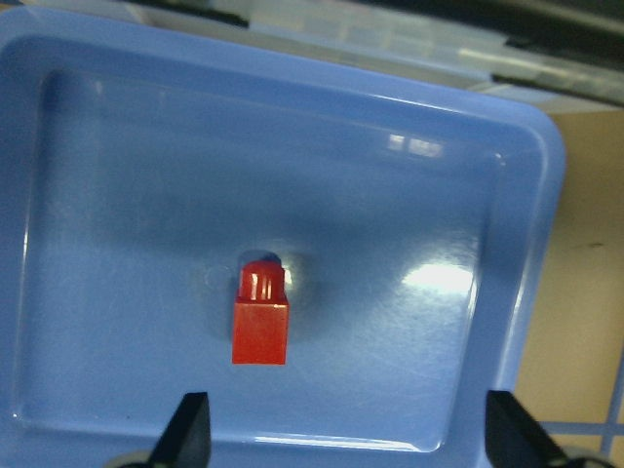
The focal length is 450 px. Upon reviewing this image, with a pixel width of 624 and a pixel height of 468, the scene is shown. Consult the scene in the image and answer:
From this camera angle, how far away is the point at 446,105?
25.9cm

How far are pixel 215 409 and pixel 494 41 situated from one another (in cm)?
26.6

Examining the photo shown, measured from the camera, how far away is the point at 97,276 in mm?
270

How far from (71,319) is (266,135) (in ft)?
0.531

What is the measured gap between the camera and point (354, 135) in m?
0.278

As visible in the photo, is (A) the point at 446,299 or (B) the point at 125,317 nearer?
(B) the point at 125,317

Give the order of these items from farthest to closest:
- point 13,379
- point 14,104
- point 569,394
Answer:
point 569,394, point 13,379, point 14,104

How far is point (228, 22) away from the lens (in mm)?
114

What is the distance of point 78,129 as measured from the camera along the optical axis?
0.257m

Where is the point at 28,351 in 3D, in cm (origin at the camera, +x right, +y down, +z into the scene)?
(-17.3, 7.1, 27.0)

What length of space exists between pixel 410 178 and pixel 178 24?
160 millimetres

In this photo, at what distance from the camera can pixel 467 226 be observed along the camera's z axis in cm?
29.8

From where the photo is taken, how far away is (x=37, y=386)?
0.899 ft

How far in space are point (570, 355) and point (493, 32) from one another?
290mm

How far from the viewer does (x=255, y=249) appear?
282 millimetres

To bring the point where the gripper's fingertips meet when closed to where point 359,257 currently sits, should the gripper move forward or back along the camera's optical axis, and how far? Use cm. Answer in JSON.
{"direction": "forward", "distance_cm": 13.1}

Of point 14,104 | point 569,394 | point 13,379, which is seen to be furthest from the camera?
point 569,394

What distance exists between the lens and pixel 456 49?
0.117 m

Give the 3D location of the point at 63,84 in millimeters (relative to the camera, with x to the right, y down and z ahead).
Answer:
(-141, -83, 251)

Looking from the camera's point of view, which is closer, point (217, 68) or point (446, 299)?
point (217, 68)

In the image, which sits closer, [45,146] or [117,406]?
[45,146]

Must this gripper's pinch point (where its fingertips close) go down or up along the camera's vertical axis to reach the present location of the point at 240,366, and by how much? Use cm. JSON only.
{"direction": "down", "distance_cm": 2.7}

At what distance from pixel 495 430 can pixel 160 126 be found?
0.228 metres

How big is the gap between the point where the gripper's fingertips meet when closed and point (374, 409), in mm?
162

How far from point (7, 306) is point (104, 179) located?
0.300ft

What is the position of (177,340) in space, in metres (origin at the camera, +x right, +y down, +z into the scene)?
(-0.087, 0.067, 0.283)

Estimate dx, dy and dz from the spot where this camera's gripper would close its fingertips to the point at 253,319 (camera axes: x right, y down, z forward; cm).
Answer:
(-4.7, -1.0, 9.4)
